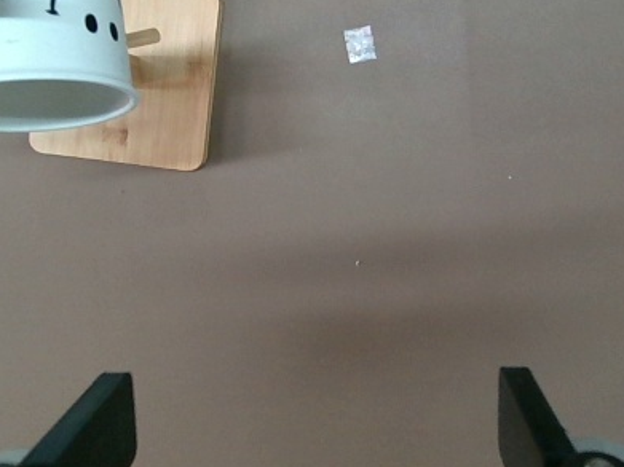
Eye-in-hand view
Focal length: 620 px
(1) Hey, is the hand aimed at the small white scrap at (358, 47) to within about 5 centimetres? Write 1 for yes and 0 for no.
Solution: 0
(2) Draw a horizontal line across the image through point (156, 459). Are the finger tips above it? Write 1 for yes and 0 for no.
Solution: 1
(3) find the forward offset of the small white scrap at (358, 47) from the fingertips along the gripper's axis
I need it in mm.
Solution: Approximately 392 millimetres
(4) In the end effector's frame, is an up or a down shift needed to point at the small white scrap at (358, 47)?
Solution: Up
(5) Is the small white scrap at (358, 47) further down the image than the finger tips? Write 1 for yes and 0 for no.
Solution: 0
